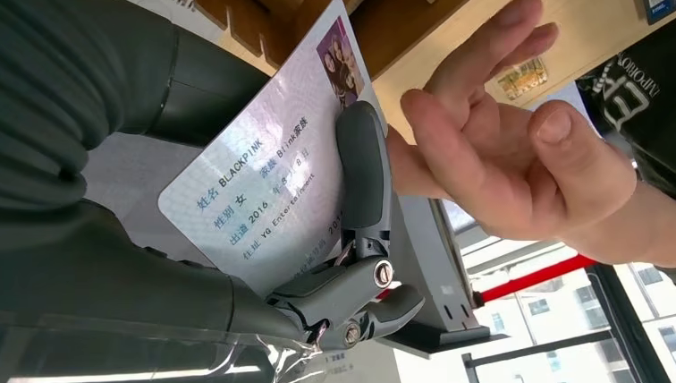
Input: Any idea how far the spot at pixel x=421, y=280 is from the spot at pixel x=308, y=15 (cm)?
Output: 98.2 cm.
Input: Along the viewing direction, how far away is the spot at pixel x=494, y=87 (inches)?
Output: 19.0 in.
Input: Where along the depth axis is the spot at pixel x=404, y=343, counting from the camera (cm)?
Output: 106.8 cm.
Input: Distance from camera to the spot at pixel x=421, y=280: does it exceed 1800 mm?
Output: No.
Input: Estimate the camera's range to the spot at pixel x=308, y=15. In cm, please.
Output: 25.8 cm.
